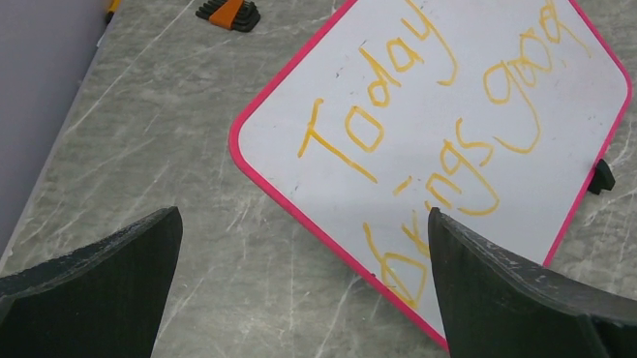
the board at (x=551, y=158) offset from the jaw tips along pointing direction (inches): 6.6
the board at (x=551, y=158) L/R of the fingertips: right
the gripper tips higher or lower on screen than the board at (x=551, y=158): lower
